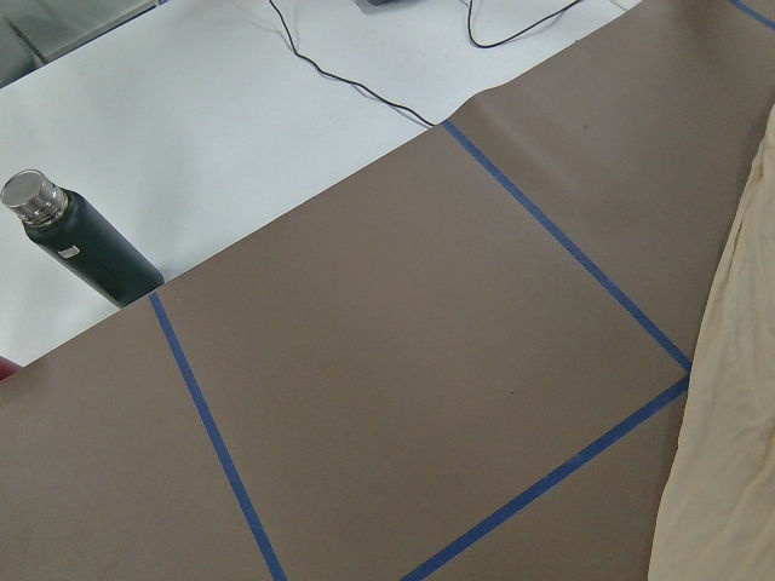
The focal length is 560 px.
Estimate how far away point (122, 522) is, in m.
0.52
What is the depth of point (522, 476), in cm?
48.6
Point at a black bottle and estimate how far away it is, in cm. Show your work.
Pixel: (86, 249)
Edge pixels: (58, 261), (101, 216)
Apparent size = sqrt((101 - 58)^2 + (261 - 216)^2) = 62 px
Actual size: about 6.8 cm
Distance = focal length * actual size / apparent size = 560 * 6.8 / 62 = 61.4 cm
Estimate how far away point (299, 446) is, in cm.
52.8
